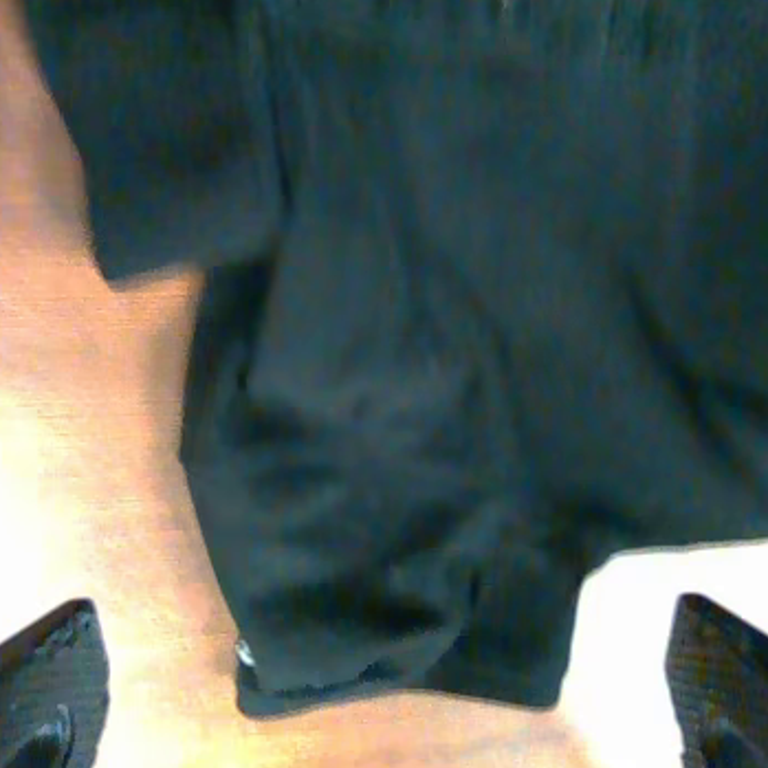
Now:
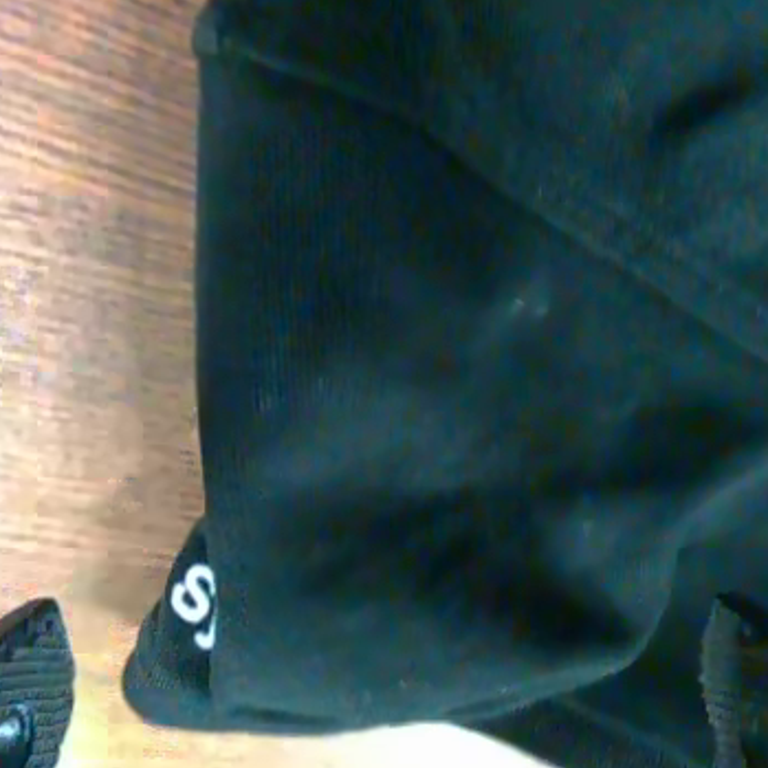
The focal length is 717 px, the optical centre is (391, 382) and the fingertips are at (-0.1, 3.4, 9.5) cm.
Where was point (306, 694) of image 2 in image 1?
[292, 677]
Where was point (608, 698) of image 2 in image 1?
[478, 653]
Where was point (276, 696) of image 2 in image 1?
[283, 682]
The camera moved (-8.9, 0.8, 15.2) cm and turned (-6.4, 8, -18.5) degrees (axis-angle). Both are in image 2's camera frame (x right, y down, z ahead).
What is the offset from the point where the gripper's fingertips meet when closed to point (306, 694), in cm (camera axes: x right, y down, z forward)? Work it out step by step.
Match in image 1: (292, 677)
Lens distortion: small
Corrected for the turn = (292, 677) rotated by (6.4, -8, 18.5) degrees = (117, 535)
Shift in x = 117 - 306 = -189 px
Pixels from centre = 117 - 391 = -274 px
Depth = (focal length * move right - pixels from centre * move ahead) / shift = (717 * (-8.9) - (-274) * 15.2) / (-189) = (-6381.3 - (-4164.8)) / (-189) = -2216.5 / (-189) = 11.7 cm
Right of the camera = (x - centre x) * depth / focal length = (306 - 391) * 11.7 / 717 = -1.4 cm
Down from the camera = (y - centre y) * depth / focal length = (694 - 382) * 11.7 / 717 = 5.1 cm
Offset = (right, down, depth) - fingertips = (-1.4, 5.1, 11.7) - (-0.1, 3.4, 9.5) = (-1.3, 1.7, 2.2) cm
Is that point where the fingertips would close? no
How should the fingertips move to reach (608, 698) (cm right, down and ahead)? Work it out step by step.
Match in image 1: (478, 653)
Lens distortion: small
Corrected for the turn = (478, 653) rotated by (6.4, -8, 18.5) degrees = (303, 563)
Shift in x = 303 - 608 = -305 px
Pixels from centre = 303 - 391 = -88 px
Depth = (focal length * move right - pixels from centre * move ahead) / shift = (717 * (-8.9) - (-88) * 15.2) / (-305) = (-6381.3 - (-1337.6)) / (-305) = -5043.7 / (-305) = 16.5 cm
Right of the camera = (x - centre x) * depth / focal length = (608 - 391) * 16.5 / 717 = 5.0 cm
Down from the camera = (y - centre y) * depth / focal length = (698 - 382) * 16.5 / 717 = 7.3 cm
Offset = (right, down, depth) - fingertips = (5.0, 7.3, 16.5) - (-0.1, 3.4, 9.5) = (5.1, 3.9, 7.0) cm
Is that point where the fingertips would close? no
